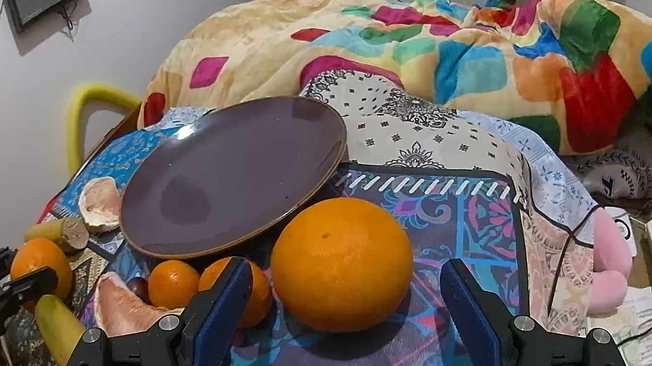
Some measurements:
Q1. Which has the larger distance to the camera, the large stickered orange @ column 341, row 261 or the purple plate @ column 232, row 172?
[A] the large stickered orange [B] the purple plate
A1. B

Q2. 0.99 inches of clearance, enough for the large stickered orange @ column 341, row 261?
[A] Yes [B] No
A2. B

